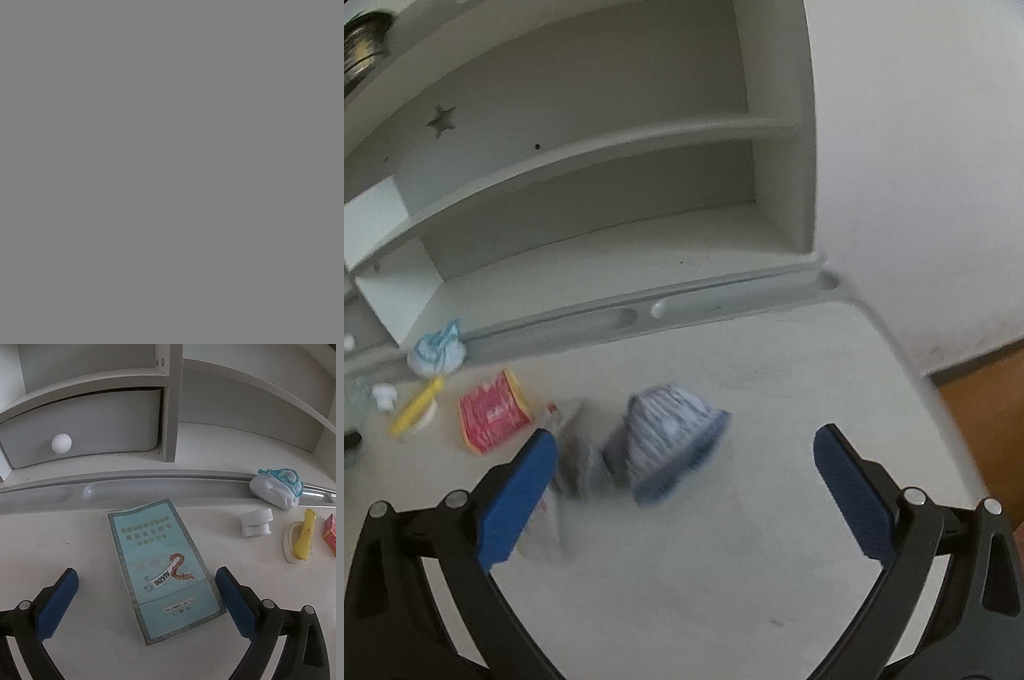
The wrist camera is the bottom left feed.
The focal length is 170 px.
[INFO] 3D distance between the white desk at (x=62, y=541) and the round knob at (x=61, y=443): 13.4cm
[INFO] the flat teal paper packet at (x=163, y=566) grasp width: 5.7cm
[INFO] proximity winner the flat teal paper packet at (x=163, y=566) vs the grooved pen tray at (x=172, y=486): the flat teal paper packet
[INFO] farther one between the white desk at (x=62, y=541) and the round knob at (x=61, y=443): the round knob
